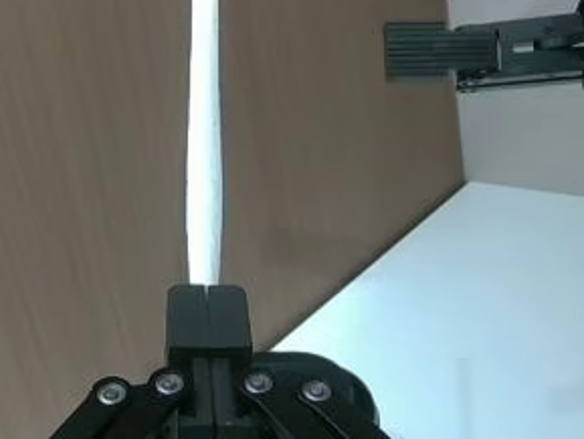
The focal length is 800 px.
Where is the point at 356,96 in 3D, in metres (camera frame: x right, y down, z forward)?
(0.053, -0.104, 0.676)

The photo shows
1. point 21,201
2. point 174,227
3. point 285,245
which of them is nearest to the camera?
point 21,201

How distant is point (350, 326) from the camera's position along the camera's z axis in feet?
2.099

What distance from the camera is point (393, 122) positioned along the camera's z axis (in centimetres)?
72.6

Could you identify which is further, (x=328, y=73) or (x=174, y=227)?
(x=328, y=73)

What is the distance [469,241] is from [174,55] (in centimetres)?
35.3

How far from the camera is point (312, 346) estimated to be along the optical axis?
617 millimetres

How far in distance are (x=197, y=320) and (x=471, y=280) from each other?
546 millimetres

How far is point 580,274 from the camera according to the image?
67.2cm

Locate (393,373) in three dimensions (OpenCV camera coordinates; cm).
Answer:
(6.8, 10.5, 58.2)

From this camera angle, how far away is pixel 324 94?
63.9 centimetres

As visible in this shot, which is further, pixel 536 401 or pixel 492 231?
pixel 492 231

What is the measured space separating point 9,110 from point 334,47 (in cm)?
30.5

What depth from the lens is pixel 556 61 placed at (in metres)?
0.244

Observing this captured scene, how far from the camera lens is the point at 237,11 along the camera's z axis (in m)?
0.542

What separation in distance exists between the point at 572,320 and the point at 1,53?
0.443m

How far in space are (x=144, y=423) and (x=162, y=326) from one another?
39.6 cm

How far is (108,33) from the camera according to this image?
456 millimetres

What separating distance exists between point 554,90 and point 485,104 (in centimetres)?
6.7

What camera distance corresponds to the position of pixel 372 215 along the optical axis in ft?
2.378

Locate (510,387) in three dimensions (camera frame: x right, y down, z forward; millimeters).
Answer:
(139, 107, 555)

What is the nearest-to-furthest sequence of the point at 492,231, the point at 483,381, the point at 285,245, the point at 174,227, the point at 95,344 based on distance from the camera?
1. the point at 95,344
2. the point at 174,227
3. the point at 483,381
4. the point at 285,245
5. the point at 492,231

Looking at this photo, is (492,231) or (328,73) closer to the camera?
(328,73)
